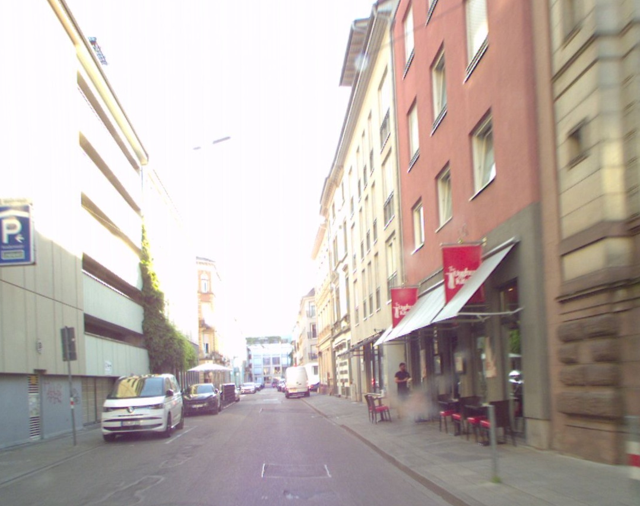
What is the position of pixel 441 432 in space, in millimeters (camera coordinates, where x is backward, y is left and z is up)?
(-13205, -2801, -4142)

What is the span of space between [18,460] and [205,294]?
60.6 metres

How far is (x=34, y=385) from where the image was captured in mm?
16606

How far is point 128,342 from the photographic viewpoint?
3178 centimetres

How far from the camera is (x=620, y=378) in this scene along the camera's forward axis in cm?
805

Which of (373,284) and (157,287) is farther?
(157,287)

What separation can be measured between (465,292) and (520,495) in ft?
17.7

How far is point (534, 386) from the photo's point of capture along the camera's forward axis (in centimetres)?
1009

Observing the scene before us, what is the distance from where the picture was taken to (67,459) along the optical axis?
1191 centimetres

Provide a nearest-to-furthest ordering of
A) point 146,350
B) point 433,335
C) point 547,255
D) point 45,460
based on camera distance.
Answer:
1. point 547,255
2. point 45,460
3. point 433,335
4. point 146,350

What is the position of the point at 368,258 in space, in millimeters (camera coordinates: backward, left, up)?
(-27180, -2102, -387)

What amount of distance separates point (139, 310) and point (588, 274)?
1034 inches

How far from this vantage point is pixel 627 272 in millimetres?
8430

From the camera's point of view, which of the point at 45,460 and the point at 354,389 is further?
the point at 354,389

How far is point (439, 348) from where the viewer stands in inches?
623

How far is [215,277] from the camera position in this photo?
7606 cm

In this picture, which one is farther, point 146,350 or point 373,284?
point 146,350

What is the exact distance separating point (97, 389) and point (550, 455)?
19.9 meters

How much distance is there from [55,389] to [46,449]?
15.5ft

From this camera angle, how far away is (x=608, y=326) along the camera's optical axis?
27.0 ft

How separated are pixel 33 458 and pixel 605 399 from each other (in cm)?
1141

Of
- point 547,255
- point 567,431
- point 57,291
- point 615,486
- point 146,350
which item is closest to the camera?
point 615,486

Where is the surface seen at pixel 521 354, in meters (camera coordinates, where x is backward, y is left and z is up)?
(-10.61, -3.60, -1.86)
